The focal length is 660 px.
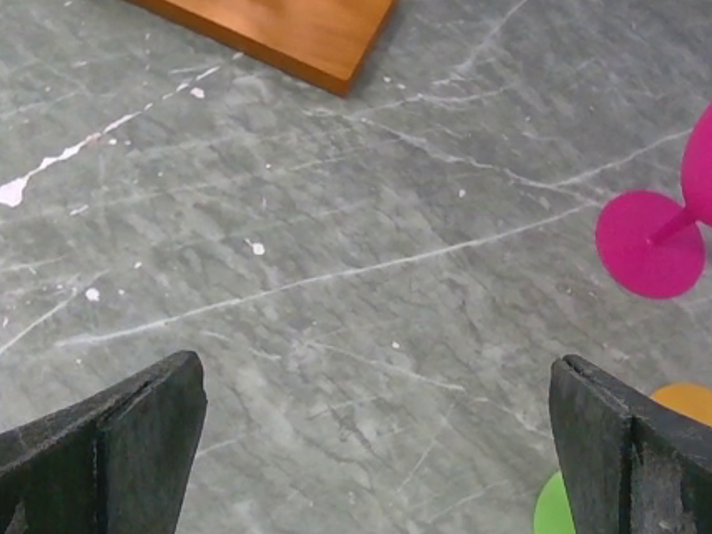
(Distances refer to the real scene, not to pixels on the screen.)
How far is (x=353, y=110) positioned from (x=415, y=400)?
18.9 centimetres

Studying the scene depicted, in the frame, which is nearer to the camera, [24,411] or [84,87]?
[24,411]

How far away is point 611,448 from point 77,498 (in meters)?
0.08

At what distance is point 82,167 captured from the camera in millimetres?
399

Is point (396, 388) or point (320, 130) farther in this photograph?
point (320, 130)

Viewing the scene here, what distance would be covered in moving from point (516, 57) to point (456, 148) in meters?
0.09

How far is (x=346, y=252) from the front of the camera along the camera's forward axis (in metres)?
0.39

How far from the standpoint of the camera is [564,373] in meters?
0.14

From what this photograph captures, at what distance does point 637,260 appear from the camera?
405 millimetres

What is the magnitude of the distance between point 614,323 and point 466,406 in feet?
0.36

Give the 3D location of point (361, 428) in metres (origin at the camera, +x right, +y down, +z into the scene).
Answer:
(0.004, 0.089, 0.359)

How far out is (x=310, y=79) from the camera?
424 millimetres

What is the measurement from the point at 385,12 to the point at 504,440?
279mm

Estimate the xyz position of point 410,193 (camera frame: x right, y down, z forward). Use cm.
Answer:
(3.4, -4.6, 41.0)

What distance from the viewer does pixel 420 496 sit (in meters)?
0.35

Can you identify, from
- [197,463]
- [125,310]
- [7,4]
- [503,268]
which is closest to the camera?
[197,463]

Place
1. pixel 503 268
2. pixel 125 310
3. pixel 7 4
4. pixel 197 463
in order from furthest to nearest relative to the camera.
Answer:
1. pixel 7 4
2. pixel 503 268
3. pixel 125 310
4. pixel 197 463

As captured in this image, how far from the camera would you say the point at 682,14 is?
1.567 ft

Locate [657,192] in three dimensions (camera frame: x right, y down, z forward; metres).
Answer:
(0.201, -0.050, 0.424)

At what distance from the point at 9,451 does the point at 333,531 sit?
279 millimetres

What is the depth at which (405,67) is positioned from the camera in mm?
441

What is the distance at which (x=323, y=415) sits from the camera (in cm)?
36.0

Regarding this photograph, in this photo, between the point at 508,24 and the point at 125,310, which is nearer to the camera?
the point at 125,310
